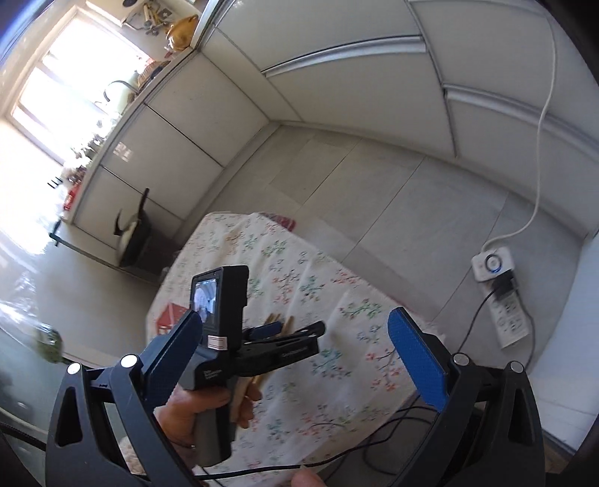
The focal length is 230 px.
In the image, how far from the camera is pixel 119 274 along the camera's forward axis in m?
0.990

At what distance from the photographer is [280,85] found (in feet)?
2.527

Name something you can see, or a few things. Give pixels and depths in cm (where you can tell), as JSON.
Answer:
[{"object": "chopsticks", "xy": [288, 324], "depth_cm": 32.6}, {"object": "cloth-covered table", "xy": [300, 270], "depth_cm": 35.9}, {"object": "holder", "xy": [170, 317]}, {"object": "kettle", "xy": [131, 232], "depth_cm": 88.0}]

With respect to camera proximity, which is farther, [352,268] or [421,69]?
[352,268]

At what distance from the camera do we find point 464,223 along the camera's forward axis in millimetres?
459

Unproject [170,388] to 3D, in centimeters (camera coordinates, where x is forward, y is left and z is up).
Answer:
(6.9, 5.0, -5.5)

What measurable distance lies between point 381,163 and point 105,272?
1.363 metres

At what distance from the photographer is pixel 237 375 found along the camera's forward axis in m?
0.171

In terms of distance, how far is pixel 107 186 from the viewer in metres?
0.915

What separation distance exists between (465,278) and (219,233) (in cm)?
59.6

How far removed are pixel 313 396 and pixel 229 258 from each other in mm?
342

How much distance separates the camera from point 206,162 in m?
1.188

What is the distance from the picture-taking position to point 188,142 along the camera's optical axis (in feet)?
3.504

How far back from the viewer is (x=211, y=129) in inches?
43.24

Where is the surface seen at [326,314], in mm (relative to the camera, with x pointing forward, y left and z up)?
(298, -41, -88)

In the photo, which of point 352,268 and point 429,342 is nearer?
point 429,342

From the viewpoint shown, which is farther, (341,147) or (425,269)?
(341,147)

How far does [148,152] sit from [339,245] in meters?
1.085
